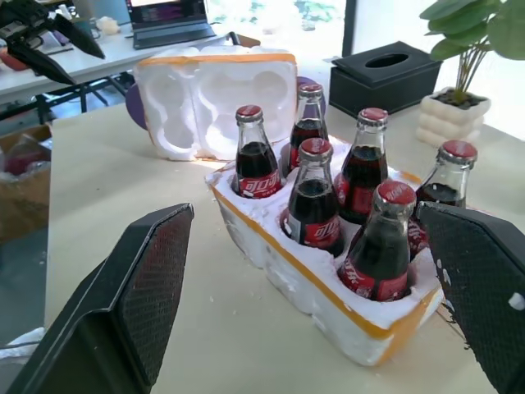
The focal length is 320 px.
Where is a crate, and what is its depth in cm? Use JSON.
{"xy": [320, 284], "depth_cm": 27.2}
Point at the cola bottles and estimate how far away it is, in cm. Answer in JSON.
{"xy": [317, 205], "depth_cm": 28.3}
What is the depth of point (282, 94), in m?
0.502
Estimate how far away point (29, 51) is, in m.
0.397
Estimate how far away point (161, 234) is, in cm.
7.7
